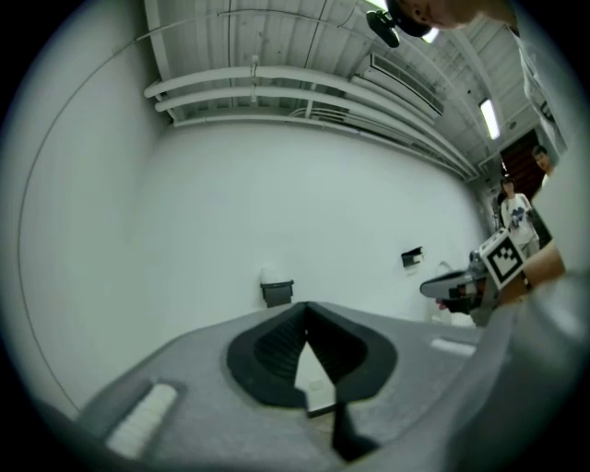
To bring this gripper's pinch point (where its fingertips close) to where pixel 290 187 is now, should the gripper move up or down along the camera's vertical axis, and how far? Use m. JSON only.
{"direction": "up", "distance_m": 0.441}

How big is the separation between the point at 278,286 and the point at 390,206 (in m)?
1.361

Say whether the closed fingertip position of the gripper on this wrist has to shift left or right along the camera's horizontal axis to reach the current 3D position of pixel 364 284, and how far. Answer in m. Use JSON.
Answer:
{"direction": "right", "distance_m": 0.517}

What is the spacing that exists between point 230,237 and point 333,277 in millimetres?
782

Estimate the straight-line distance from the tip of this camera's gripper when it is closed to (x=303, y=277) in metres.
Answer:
0.865

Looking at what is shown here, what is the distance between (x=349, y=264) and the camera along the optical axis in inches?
40.89

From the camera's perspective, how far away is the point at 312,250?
1006mm

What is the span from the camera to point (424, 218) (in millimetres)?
1426

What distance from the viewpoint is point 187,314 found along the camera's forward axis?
2.254 feet

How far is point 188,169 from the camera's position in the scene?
3.143 ft

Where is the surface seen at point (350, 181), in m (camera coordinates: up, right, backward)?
(0.529, 0.514, -1.284)

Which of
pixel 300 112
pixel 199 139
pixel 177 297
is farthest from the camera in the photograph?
pixel 300 112

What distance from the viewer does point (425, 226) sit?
4.569 feet

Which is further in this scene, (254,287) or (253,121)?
(253,121)

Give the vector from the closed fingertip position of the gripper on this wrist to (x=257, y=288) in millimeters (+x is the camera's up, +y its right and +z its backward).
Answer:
(-298, -277, -743)

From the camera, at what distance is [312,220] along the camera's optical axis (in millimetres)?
1071

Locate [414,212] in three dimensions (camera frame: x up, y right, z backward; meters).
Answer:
(0.266, 1.403, -1.397)

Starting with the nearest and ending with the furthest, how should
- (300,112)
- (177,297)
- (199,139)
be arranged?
(177,297) < (199,139) < (300,112)

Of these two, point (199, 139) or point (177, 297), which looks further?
point (199, 139)

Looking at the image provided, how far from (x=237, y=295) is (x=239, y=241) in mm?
362

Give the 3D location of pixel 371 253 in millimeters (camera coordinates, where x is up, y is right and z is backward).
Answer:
(-169, 626, -1107)

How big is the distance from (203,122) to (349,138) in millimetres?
1759

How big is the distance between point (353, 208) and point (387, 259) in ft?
1.839

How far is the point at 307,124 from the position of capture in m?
1.417

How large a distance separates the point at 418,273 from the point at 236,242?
5.796 feet

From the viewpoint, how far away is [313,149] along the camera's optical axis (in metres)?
1.308

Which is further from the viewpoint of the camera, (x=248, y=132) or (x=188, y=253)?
(x=248, y=132)
